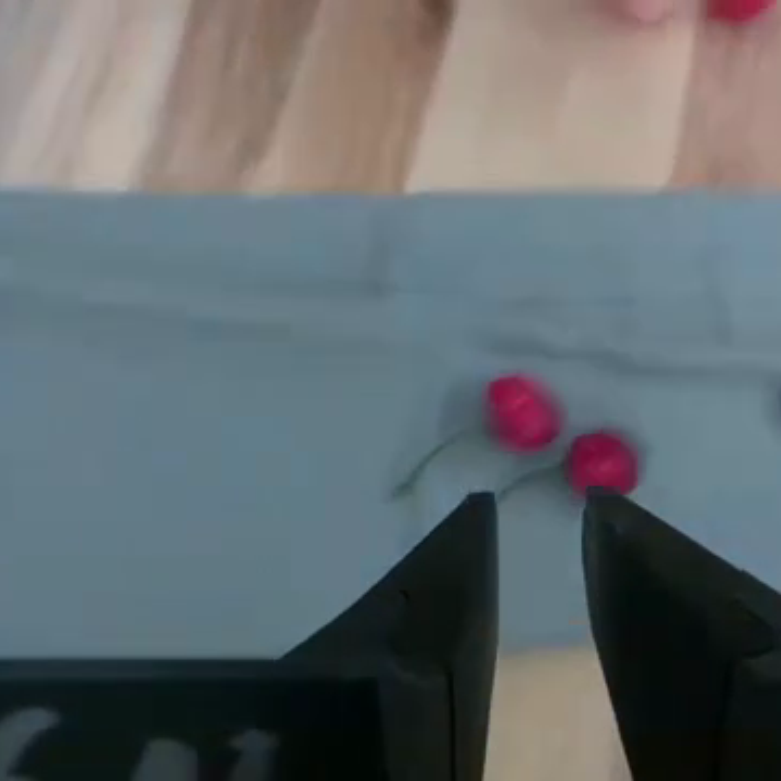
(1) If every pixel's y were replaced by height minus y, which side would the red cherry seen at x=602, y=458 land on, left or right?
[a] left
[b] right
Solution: [b]
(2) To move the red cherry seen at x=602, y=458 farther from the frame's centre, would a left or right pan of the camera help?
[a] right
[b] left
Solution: [b]
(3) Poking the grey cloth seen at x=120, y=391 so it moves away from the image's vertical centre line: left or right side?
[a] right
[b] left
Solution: [a]
